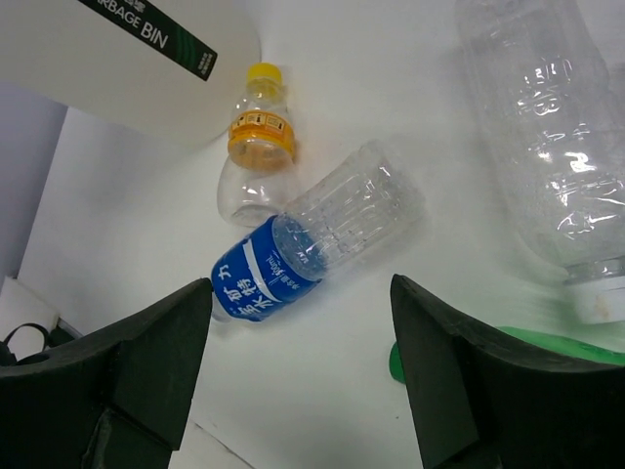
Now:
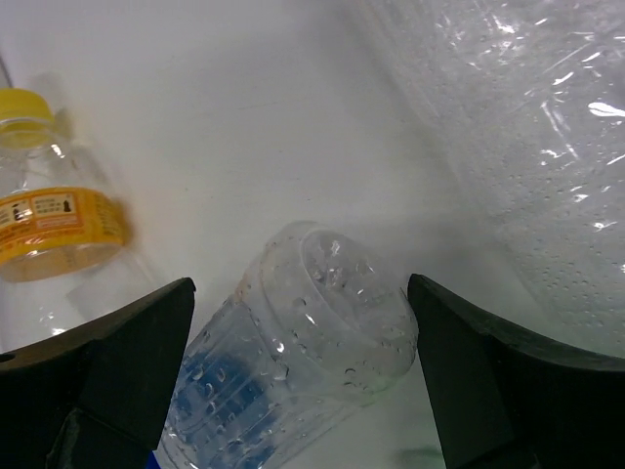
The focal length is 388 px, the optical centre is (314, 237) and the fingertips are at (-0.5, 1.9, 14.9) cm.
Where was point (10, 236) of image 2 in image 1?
[250, 128]
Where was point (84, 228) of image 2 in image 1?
[283, 139]
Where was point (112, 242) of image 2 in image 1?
[289, 155]
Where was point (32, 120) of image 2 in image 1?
[274, 82]
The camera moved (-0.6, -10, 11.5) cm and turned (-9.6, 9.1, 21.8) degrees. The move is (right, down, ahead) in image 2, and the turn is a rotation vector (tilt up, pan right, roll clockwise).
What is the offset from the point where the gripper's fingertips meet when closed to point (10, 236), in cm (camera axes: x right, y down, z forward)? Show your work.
In image 1: (250, 128)
Lens distortion: small
With the camera's turn undone = (250, 128) rotated by (9.6, -9.1, -21.8) degrees = (126, 96)
Parallax in y = 96 − 236 = -140 px
Pixels from centre = 96 − 237 = -141 px
Depth = (focal length × move down − pixels from centre × move ahead) ÷ parallax = (388 × (-10) − (-141) × 11.5) ÷ (-140) = (-3880 − (-1621.5)) ÷ (-140) = -2258.5 ÷ (-140) = 16.1 cm
Right of the camera ≈ -12.8 cm
Down from the camera ≈ 0.0 cm
Offset = (right, down, depth) − fingertips = (-12.8, 0.0, 16.1) − (-0.5, 1.9, 14.9) = (-12.3, -1.9, 1.2) cm
Is that point where the fingertips would close? no
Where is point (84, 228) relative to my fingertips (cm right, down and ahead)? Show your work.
In image 1: (283, 139)
Lens distortion: small
With the camera's turn undone = (283, 139) rotated by (9.6, -9.1, -21.8) degrees = (167, 96)
Parallax in y = 96 − 228 = -132 px
Pixels from centre = 96 − 237 = -141 px
Depth = (focal length × move down − pixels from centre × move ahead) ÷ parallax = (388 × (-10) − (-141) × 11.5) ÷ (-132) = (-3880 − (-1621.5)) ÷ (-132) = -2258.5 ÷ (-132) = 17.1 cm
Right of the camera ≈ -10.3 cm
Down from the camera ≈ -0.4 cm
Offset = (right, down, depth) − fingertips = (-10.3, -0.4, 17.1) − (-0.5, 1.9, 14.9) = (-9.8, -2.3, 2.2) cm
Is that point where the fingertips would close? no
